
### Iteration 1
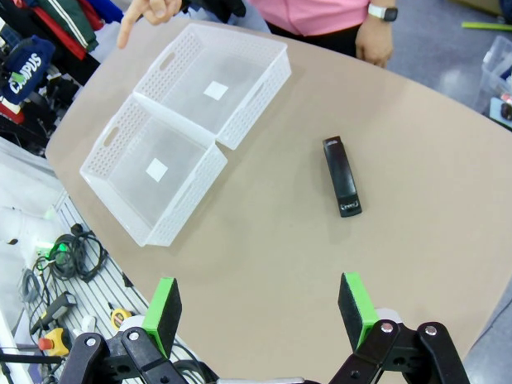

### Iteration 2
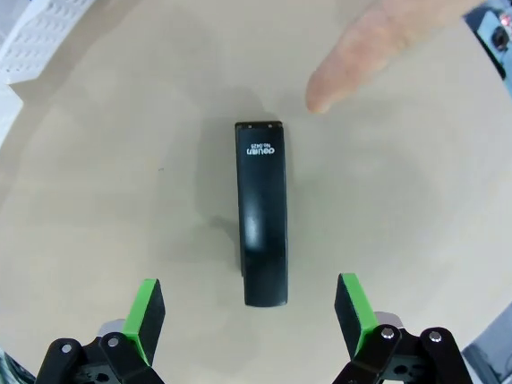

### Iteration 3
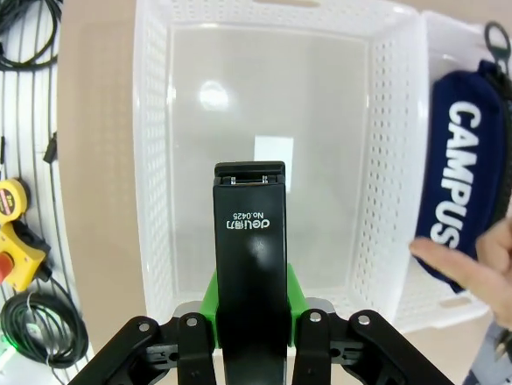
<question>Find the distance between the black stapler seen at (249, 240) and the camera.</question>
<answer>0.11 metres</answer>
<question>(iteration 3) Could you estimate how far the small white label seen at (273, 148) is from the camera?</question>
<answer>0.29 metres</answer>
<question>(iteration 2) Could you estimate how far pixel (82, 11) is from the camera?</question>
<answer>0.19 metres</answer>
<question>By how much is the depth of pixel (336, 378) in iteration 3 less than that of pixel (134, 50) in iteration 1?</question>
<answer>0.44 metres</answer>
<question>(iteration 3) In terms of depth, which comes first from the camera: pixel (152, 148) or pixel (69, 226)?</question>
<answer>pixel (152, 148)</answer>
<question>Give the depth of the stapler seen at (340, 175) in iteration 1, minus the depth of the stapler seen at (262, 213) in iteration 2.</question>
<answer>0.22 metres</answer>
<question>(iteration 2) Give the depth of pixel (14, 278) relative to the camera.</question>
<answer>0.26 metres</answer>
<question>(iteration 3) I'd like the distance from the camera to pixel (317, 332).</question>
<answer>0.10 metres</answer>
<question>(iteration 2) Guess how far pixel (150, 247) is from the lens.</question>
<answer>0.25 metres</answer>
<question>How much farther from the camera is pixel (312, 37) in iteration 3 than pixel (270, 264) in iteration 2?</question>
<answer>0.07 metres</answer>
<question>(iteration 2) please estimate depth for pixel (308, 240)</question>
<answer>0.25 metres</answer>
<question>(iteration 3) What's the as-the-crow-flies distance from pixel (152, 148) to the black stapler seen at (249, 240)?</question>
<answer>0.15 metres</answer>
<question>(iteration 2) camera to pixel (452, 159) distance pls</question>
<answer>0.23 metres</answer>
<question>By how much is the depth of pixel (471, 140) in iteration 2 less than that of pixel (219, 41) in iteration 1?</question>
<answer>0.38 metres</answer>
